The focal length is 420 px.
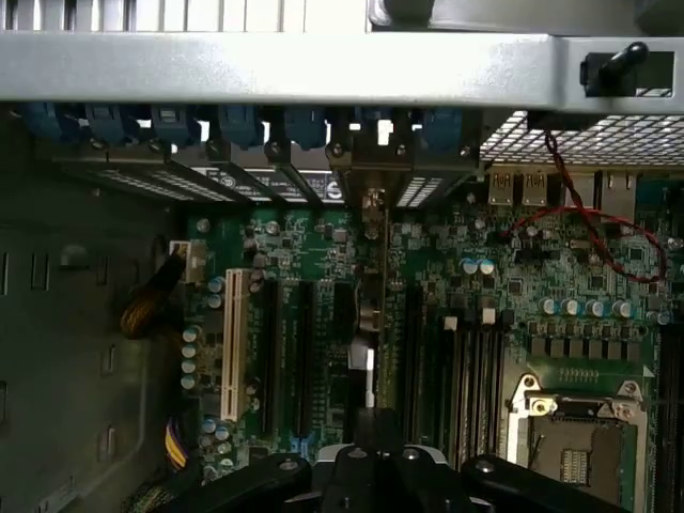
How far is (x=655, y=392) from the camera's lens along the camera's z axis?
0.235 m

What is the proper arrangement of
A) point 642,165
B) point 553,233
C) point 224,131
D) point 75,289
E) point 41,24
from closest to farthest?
point 224,131
point 75,289
point 642,165
point 553,233
point 41,24

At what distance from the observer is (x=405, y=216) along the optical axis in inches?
9.61

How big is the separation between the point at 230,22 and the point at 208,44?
0.204 metres

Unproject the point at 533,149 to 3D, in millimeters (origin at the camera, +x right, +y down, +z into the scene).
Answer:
(84, -49, 181)

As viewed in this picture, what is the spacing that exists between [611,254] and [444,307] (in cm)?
10.0

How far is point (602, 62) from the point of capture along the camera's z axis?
0.092 metres

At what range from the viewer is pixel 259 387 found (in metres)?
0.244

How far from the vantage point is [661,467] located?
0.235 m

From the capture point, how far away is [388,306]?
244 mm

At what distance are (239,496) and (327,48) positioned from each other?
0.326 feet

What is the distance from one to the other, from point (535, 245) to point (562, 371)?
74mm

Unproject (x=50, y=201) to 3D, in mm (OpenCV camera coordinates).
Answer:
(-107, -22, 153)

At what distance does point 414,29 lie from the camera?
0.847 ft

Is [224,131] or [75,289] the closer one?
[224,131]

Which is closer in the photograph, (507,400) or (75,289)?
(75,289)

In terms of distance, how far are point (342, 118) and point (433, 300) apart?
140 millimetres

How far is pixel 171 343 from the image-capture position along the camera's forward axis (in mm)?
249

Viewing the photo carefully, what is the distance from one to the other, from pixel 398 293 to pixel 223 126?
0.148m

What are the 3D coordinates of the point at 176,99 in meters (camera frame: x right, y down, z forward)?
(-0.039, -0.038, 0.098)

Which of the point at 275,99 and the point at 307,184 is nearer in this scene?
the point at 275,99

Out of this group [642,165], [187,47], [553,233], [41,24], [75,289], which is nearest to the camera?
[187,47]

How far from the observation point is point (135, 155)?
141mm
